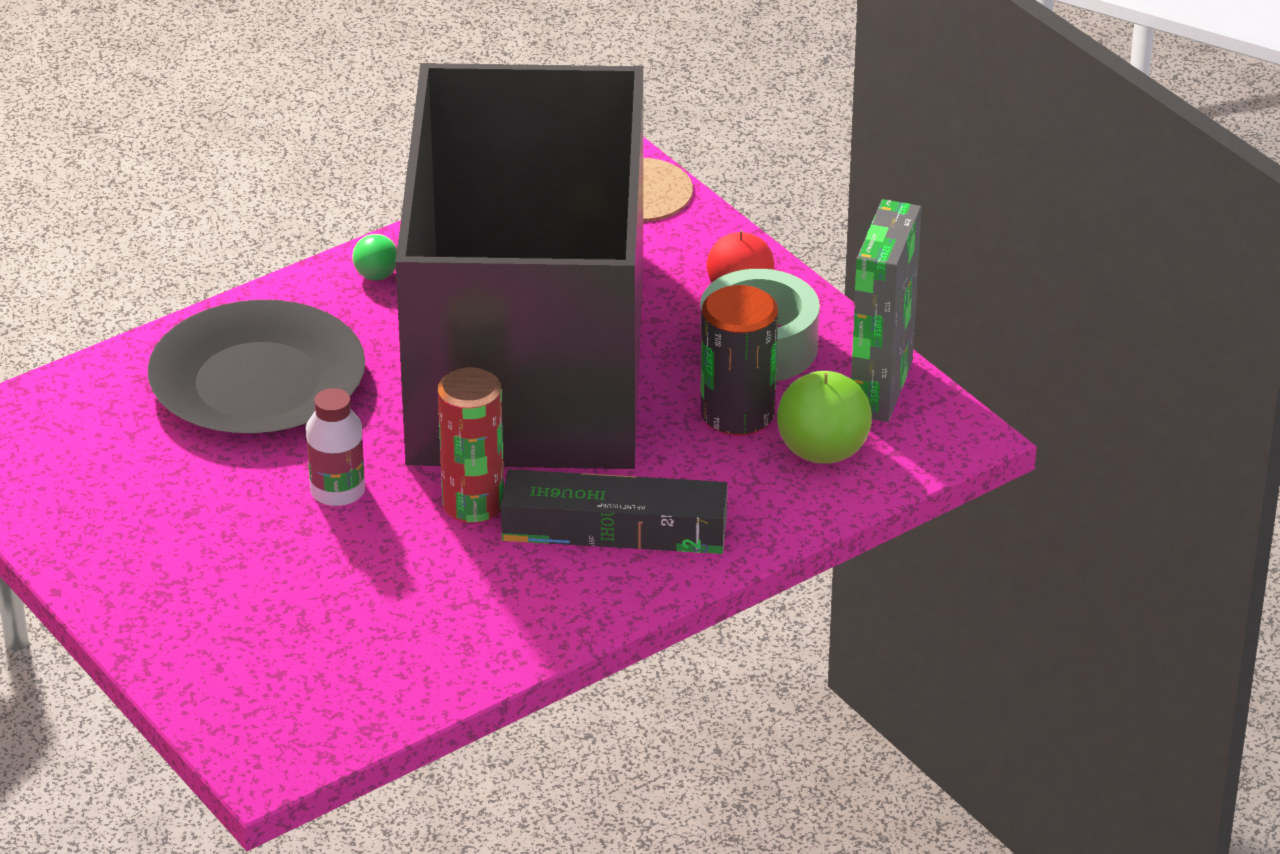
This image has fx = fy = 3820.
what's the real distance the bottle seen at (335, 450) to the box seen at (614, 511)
Around 0.24 m
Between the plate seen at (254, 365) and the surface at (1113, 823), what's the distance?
Around 1.14 m
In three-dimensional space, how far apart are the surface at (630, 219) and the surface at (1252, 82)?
Around 2.38 m
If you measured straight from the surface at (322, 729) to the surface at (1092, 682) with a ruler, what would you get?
Around 1.15 m
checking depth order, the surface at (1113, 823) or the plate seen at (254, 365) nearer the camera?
The plate seen at (254, 365)
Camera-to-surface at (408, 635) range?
Around 3.15 m
